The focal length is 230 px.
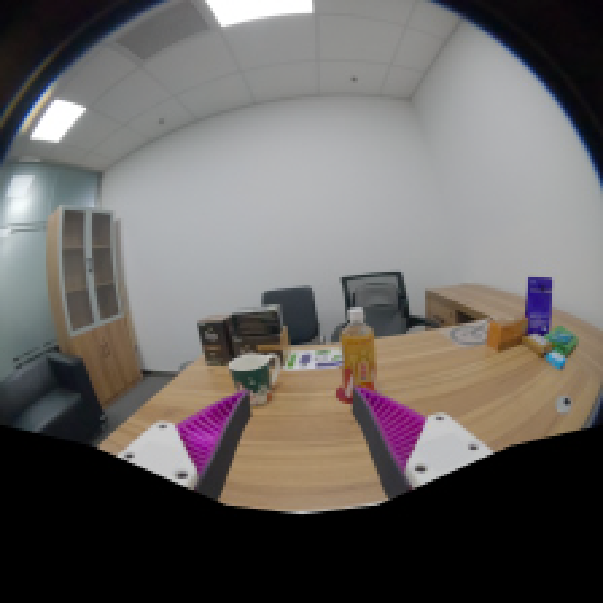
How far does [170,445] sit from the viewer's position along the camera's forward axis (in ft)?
0.228

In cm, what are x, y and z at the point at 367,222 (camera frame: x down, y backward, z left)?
(-62.3, -175.8, -51.4)

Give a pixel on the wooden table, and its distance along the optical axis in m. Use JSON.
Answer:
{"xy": [297, 445], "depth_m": 0.342}

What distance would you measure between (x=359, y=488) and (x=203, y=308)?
1945mm

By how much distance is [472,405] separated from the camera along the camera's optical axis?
329 millimetres

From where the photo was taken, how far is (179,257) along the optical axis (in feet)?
6.082

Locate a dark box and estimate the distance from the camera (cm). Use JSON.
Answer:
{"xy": [235, 335], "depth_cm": 66.8}

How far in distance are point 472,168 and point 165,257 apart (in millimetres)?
2655

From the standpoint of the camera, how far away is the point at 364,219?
175.5 cm

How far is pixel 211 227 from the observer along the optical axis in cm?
180.3

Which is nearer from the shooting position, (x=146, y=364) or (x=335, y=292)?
(x=335, y=292)

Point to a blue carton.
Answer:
(537, 305)

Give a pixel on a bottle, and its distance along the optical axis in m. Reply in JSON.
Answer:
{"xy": [356, 353], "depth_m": 0.447}

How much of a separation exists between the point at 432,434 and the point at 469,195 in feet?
6.322

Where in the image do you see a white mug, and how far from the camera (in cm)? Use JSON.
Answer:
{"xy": [254, 375], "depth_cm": 45.3}

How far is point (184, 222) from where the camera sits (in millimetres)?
1801

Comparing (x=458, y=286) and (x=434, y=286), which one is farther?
(x=434, y=286)

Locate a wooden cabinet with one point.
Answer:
[98,297]

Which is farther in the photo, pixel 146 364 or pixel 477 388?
pixel 146 364

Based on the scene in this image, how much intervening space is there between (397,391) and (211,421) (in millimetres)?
453

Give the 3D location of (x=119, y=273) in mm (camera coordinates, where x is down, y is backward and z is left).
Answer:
(-277, -1848, 1880)

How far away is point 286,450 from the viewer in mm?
330

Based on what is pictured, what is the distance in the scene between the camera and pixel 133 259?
1877mm
